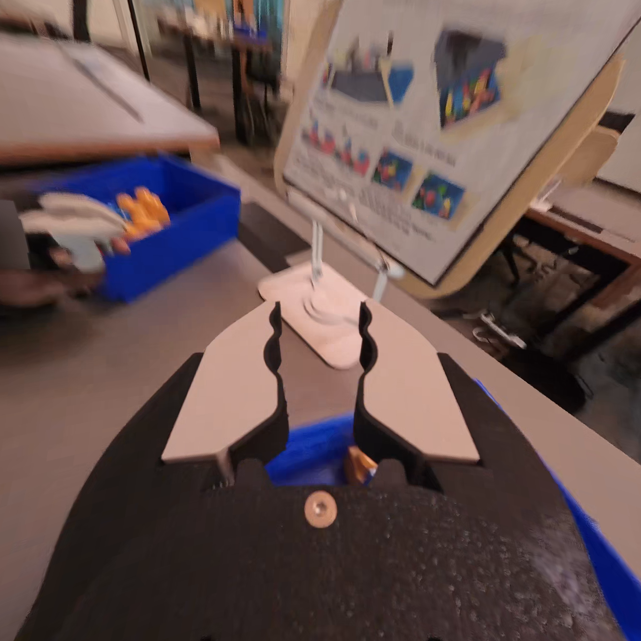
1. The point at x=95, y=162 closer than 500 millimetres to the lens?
No.
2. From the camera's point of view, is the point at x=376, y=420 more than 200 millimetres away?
No.
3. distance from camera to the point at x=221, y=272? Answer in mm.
505 millimetres.
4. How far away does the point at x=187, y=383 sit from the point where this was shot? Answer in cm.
8.0 centimetres.
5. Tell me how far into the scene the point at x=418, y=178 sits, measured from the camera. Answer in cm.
28.4 centimetres.
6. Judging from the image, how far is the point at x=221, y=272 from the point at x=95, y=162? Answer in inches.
21.2 inches.
